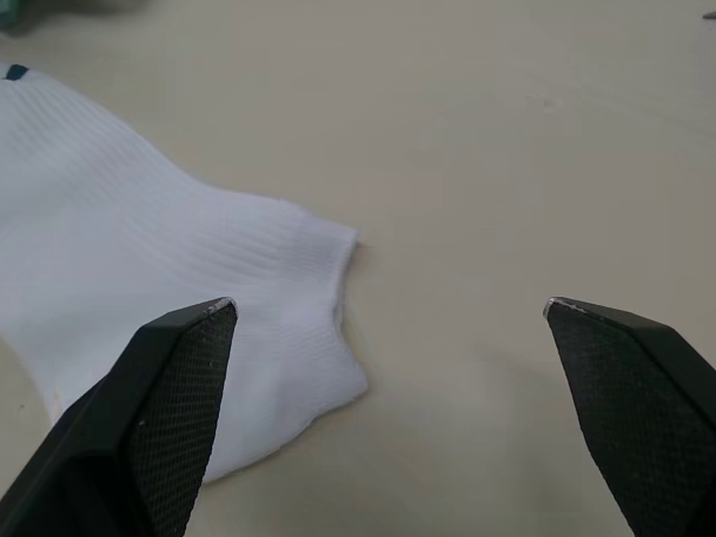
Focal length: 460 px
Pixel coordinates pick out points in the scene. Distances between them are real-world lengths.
(1) dist pixel (151,279) to pixel (685,390)?
Solution: 15 cm
(2) Please report the distance between the lens and pixel (67,168).
Solution: 18 cm
(3) I want to know how far pixel (172,252) is from pixel (312,251).
Solution: 5 cm
(4) Can you see whether pixel (259,417) or pixel (151,279) is farther from the camera?
Solution: Pixel (151,279)
